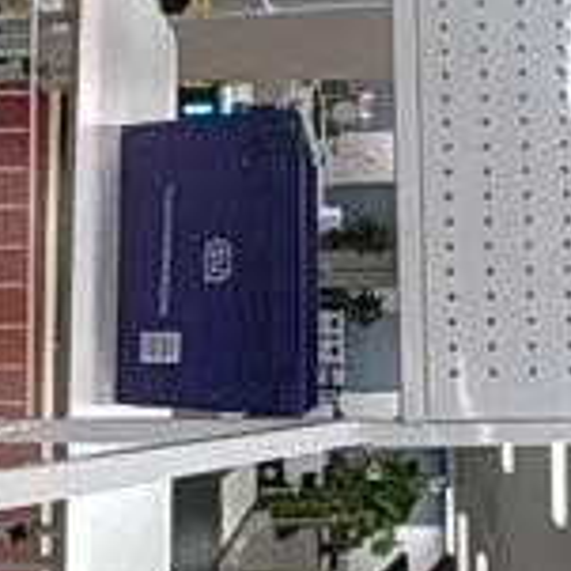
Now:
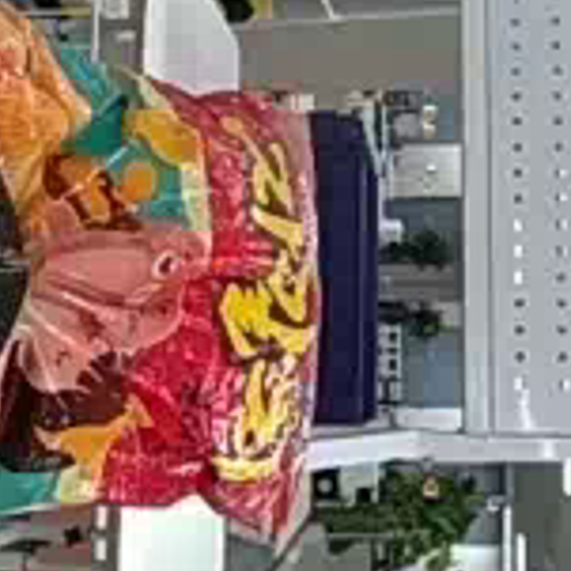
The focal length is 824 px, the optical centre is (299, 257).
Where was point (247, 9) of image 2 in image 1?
[183, 0]
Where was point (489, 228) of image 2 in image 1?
[422, 220]
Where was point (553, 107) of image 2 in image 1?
[481, 105]
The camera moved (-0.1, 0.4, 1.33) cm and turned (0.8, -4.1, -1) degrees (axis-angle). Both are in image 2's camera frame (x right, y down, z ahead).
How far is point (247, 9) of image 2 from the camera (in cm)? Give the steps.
Same point in image 1: (183, 0)
Lens distortion: small
Corrected for the turn = (183, 0) rotated by (-0.8, 4.1, 1) degrees = (247, 13)
Shift in y = 13 − 9 = 4 px, too small to triangulate
Depth ≈ 225.8 cm
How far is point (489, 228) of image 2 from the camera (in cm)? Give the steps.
Same point in image 1: (422, 220)
Lens distortion: small
Corrected for the turn = (422, 220) rotated by (-0.8, 4.1, 1) degrees = (483, 234)
Shift in x = 483 − 489 = -6 px, too small to triangulate
Depth ≈ 50.2 cm
